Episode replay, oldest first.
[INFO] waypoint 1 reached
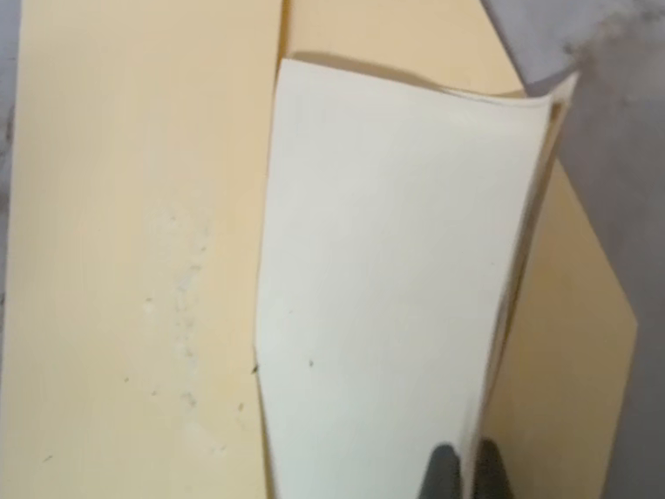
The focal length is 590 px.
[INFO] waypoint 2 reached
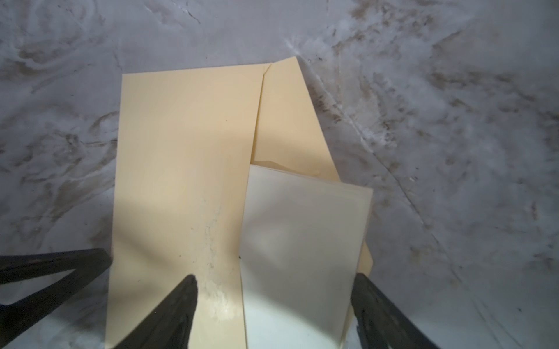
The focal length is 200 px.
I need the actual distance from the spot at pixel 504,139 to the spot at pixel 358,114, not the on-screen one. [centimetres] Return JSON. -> {"result_cm": 7.9}
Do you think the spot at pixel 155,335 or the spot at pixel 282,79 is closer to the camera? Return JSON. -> {"result": "spot at pixel 155,335"}
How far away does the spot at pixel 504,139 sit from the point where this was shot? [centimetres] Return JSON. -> {"result_cm": 10.9}
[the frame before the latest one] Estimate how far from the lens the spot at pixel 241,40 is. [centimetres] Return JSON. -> {"result_cm": 13.9}
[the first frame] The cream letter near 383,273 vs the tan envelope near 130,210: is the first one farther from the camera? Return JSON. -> {"result": false}
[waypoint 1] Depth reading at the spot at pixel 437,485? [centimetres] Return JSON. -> {"result_cm": 8.8}
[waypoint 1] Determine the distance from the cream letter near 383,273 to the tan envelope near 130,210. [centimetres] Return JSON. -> {"result_cm": 7.5}
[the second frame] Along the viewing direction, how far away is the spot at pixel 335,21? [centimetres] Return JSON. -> {"result_cm": 12.5}
